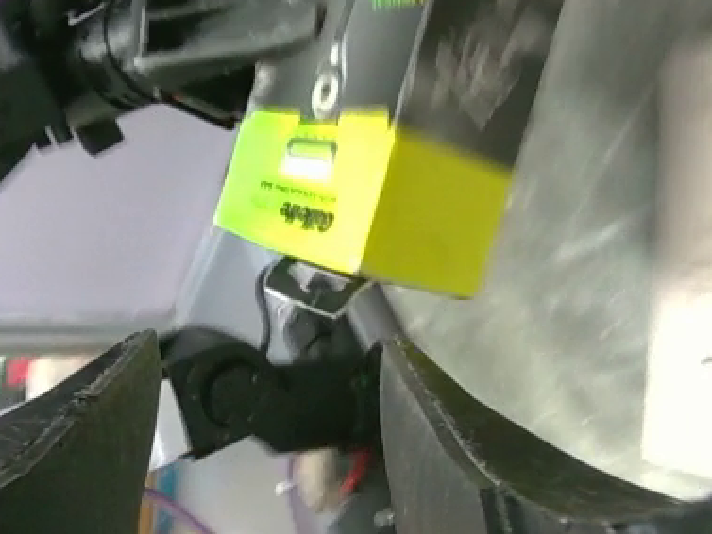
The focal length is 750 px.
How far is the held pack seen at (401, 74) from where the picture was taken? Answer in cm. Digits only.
23.1
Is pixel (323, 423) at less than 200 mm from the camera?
no
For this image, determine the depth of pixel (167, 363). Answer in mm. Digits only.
428
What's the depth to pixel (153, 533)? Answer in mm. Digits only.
808
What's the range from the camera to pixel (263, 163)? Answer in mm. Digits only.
283
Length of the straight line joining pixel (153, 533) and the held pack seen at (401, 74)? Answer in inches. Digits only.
28.3
